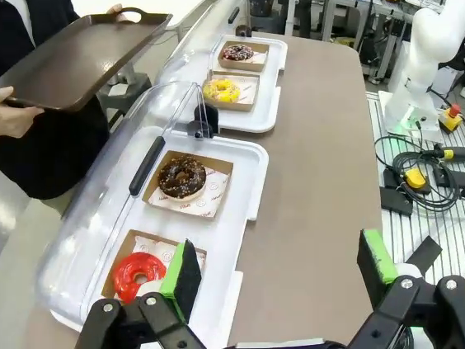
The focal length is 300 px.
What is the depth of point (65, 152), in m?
0.670
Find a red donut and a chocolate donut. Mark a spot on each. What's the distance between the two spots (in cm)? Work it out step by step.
Red donut: at (138, 264), depth: about 43.2 cm
Chocolate donut: at (182, 177), depth: about 55.4 cm
Difference across the image: about 14.0 cm
Depth difference = 55.4 - 43.2 = 12.2 cm
Distance = sqrt(difference across the image^2 + depth difference^2) = sqrt(14.0^2 + 12.2^2) = 18.6 cm
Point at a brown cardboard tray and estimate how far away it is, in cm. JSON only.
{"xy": [246, 81], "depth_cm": 79.9}
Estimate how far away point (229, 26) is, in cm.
68.0
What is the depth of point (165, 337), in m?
0.077
